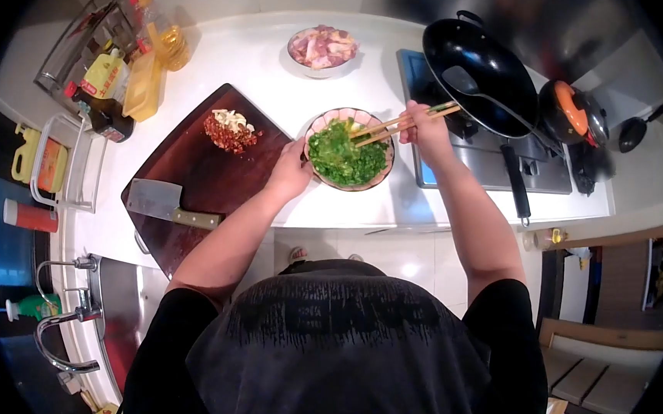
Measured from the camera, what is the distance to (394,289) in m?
0.230

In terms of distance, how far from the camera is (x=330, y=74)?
524 millimetres

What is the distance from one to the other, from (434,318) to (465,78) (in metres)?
0.549

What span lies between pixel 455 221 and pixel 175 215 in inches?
19.83

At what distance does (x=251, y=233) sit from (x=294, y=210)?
0.537 ft

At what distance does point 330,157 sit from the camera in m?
0.414

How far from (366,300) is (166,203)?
17.23 inches

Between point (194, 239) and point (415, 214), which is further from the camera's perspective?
point (415, 214)

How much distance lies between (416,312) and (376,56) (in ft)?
2.006

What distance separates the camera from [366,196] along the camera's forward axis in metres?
0.483

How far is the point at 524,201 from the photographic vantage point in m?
0.307

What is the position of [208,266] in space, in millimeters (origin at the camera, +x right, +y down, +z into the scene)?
(-165, 81, 282)

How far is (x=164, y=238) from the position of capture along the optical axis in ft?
1.354

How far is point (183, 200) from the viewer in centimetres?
41.6

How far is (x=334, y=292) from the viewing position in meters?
0.237

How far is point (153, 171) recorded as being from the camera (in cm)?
43.1

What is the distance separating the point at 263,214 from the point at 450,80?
507mm

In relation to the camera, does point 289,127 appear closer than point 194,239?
No

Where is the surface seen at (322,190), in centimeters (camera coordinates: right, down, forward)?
(-1.9, -3.4, 48.0)

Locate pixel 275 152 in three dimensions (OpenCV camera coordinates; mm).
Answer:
(-113, -108, 460)
